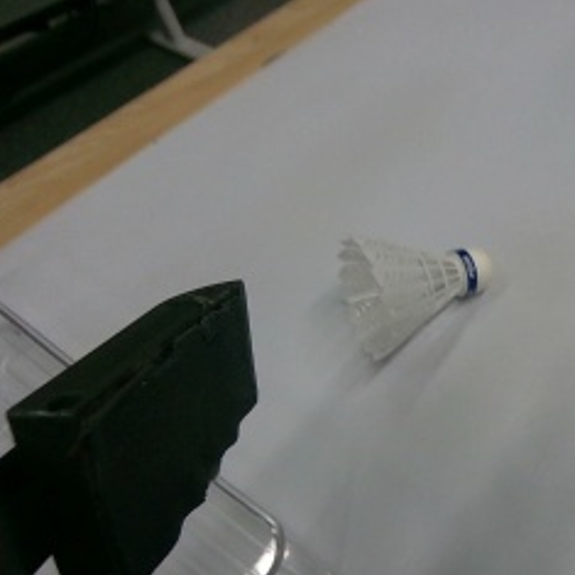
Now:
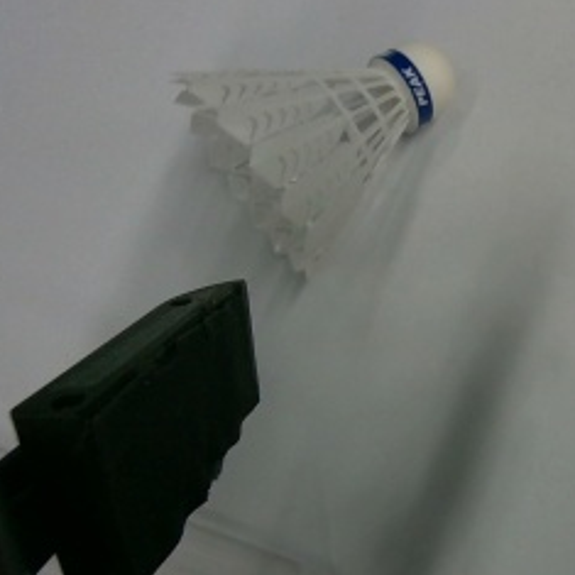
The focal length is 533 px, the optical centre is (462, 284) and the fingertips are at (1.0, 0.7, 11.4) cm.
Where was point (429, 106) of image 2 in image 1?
[475, 280]
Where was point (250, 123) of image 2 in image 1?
[376, 255]
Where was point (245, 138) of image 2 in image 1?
[371, 260]
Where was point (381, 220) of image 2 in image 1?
[435, 345]
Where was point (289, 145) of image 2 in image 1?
[393, 269]
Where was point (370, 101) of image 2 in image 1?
[444, 276]
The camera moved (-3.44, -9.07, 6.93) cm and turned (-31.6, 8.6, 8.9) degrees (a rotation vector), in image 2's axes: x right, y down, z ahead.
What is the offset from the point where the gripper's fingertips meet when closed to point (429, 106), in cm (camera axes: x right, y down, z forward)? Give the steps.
Same point in image 1: (475, 280)
Lens distortion: small
Corrected for the turn = (475, 280) rotated by (31.6, -8.6, -8.9) degrees = (360, -46)
Shift in y = -46 - 106 = -152 px
Pixels from centre = -46 - 284 = -330 px
Depth = (focal length * move down - pixels from centre * move ahead) / shift = (533 * (-9.07) - (-330) * 6.93) / (-152) = (-4834.31 - (-2286.9)) / (-152) = -2547.41 / (-152) = 16.8 cm
Right of the camera = (x - centre x) * depth / focal length = (429 - 462) * 16.8 / 533 = -1.0 cm
Down from the camera = (y - centre y) * depth / focal length = (106 - 284) * 16.8 / 533 = -5.6 cm
Offset = (right, down, depth) - fingertips = (-1.0, -5.6, 16.8) - (1.0, 0.7, 11.4) = (-2.0, -6.3, 5.4) cm
If I closed now, would that point be between the fingertips? no
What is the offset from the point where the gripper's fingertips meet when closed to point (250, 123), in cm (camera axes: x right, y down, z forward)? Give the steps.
Same point in image 1: (376, 255)
Lens distortion: small
Corrected for the turn = (376, 255) rotated by (31.6, -8.6, -8.9) degrees = (230, -67)
Shift in y = -67 - 123 = -190 px
Pixels from centre = -67 - 284 = -351 px
Depth = (focal length * move down - pixels from centre * move ahead) / shift = (533 * (-9.07) - (-351) * 6.93) / (-190) = (-4834.31 - (-2432.43)) / (-190) = -2401.88 / (-190) = 12.6 cm
Right of the camera = (x - centre x) * depth / focal length = (250 - 462) * 12.6 / 533 = -5.0 cm
Down from the camera = (y - centre y) * depth / focal length = (123 - 284) * 12.6 / 533 = -3.8 cm
Offset = (right, down, depth) - fingertips = (-5.0, -3.8, 12.6) - (1.0, 0.7, 11.4) = (-6.0, -4.5, 1.2) cm
If I closed now, would that point be between the fingertips? no
